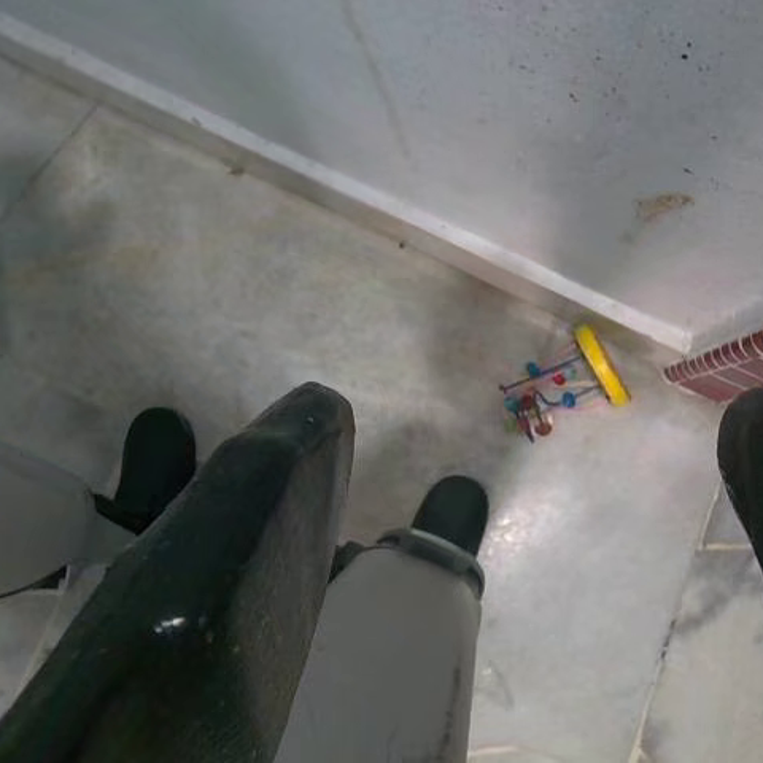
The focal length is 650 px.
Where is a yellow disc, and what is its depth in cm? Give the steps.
Position in the image: (593, 350)
Edges: (578, 326), (623, 404)
Size in pixels = sqrt((623 - 578)**2 + (404 - 326)**2) = 90 px
True size ~ 8.2 cm
Distance = focal length * true size / size in pixels = 650 * 8.2 / 90 = 59.2 cm
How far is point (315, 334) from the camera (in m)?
0.67
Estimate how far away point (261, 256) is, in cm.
67.7
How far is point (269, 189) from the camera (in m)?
0.68
